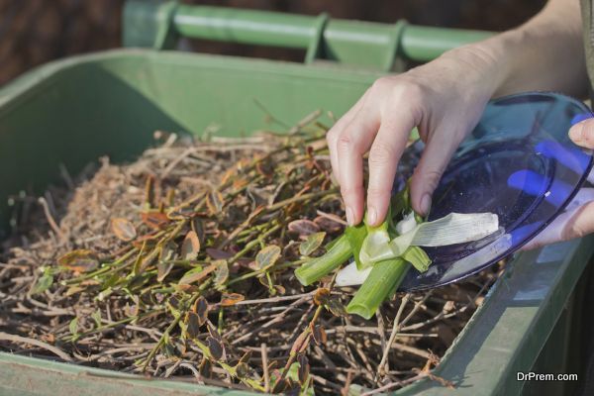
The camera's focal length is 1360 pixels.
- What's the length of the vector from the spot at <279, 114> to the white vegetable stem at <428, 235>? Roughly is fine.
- about 0.37 meters
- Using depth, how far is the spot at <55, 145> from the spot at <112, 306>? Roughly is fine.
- about 0.31 meters
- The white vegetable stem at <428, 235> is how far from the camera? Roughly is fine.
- about 0.91 meters
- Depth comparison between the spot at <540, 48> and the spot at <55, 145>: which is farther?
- the spot at <55, 145>
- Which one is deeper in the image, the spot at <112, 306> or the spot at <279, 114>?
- the spot at <279, 114>
